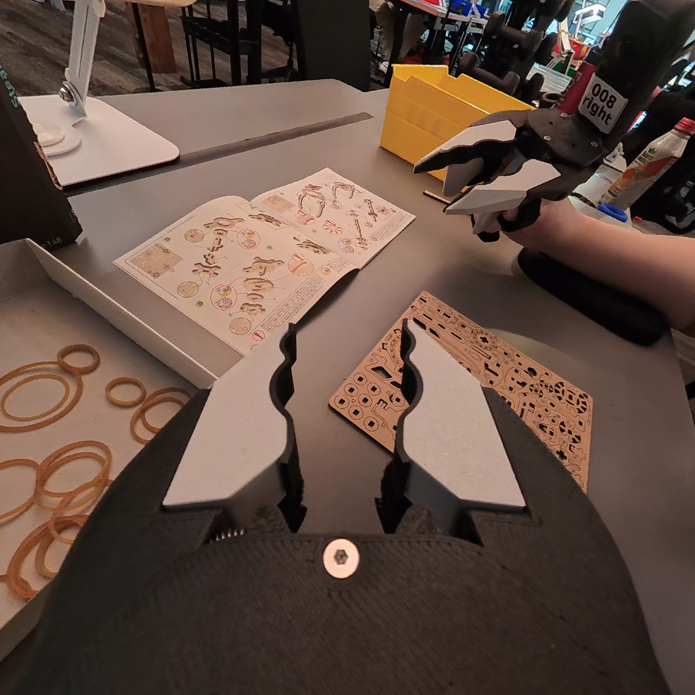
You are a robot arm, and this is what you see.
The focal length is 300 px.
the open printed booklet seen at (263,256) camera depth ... 255 mm.
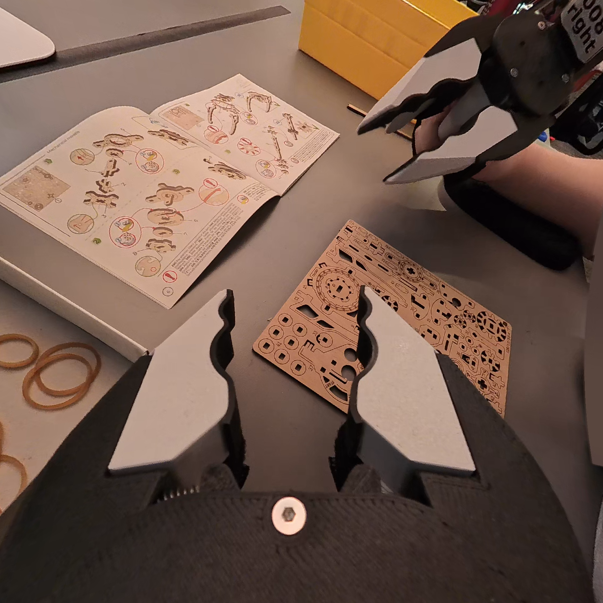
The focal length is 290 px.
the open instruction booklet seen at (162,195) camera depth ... 211 mm.
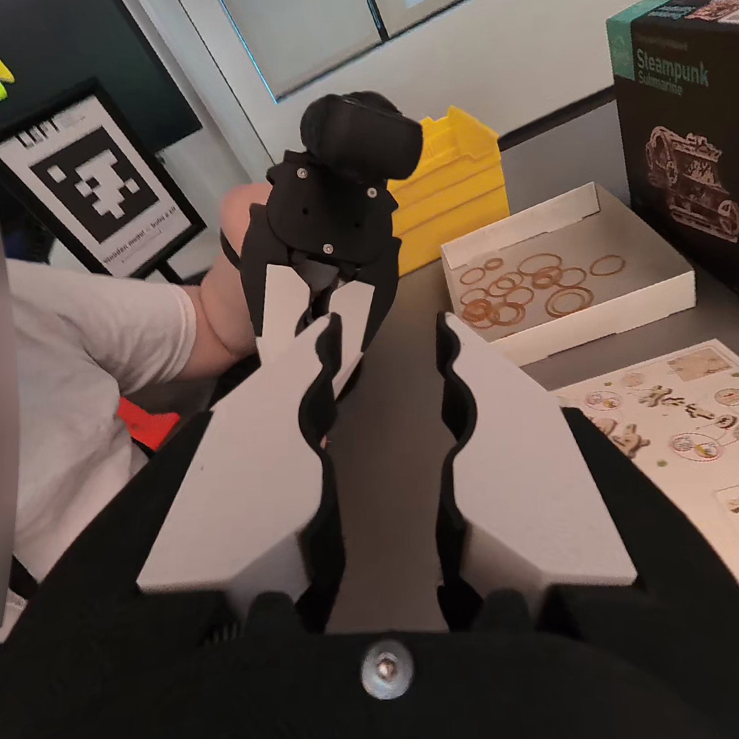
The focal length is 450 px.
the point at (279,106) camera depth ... 2600 mm.
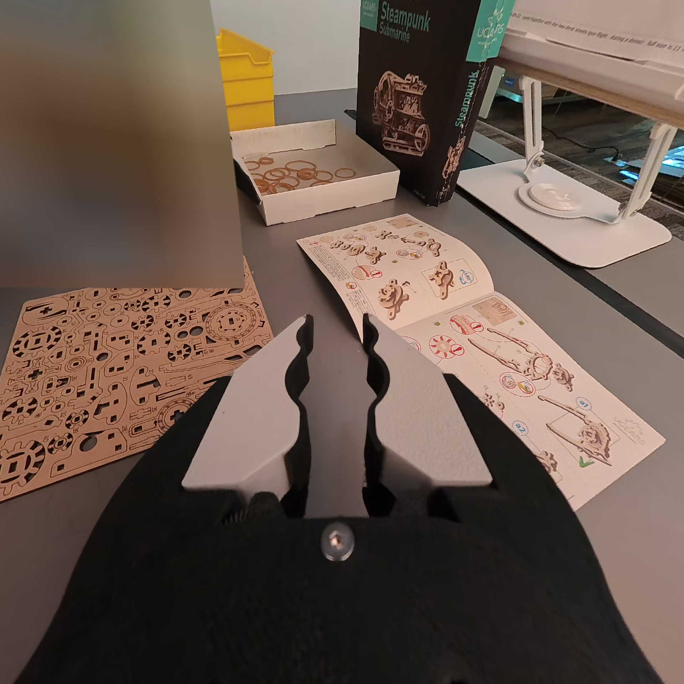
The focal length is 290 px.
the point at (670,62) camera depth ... 194 mm.
